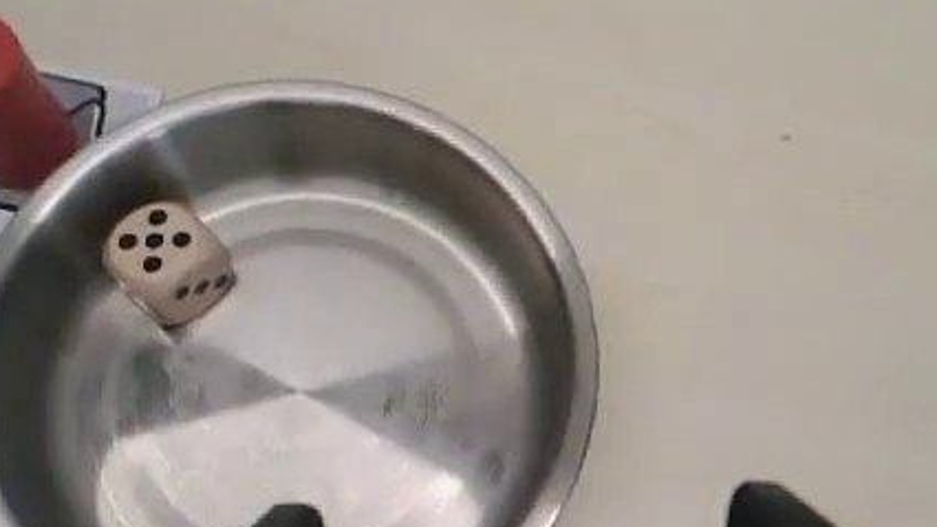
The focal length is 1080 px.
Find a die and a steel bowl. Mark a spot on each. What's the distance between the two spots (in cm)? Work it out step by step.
Die: at (168, 261), depth: about 32.9 cm
Steel bowl: at (508, 252), depth: about 34.5 cm
Gap across the image: about 10.3 cm
Depth gap = 34.5 - 32.9 = 1.6 cm
Straight-line distance = sqrt(gap across the image^2 + depth gap^2) = sqrt(10.3^2 + 1.6^2) = 10.4 cm
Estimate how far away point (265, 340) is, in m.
0.35
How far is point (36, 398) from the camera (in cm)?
32.4
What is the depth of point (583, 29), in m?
0.40
